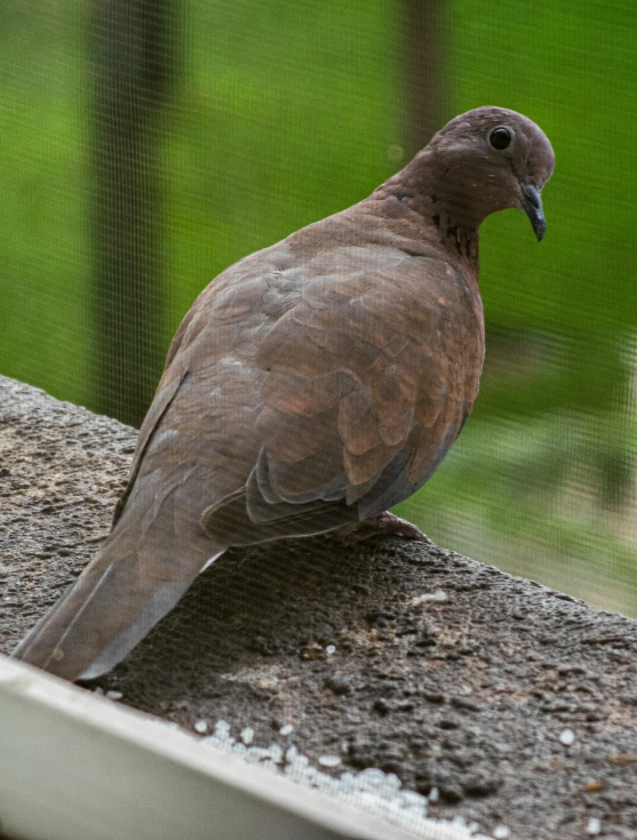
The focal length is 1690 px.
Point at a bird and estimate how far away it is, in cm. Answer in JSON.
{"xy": [305, 385], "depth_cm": 53.1}
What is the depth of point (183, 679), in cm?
50.0
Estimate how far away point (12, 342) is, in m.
0.634
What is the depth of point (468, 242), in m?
0.613
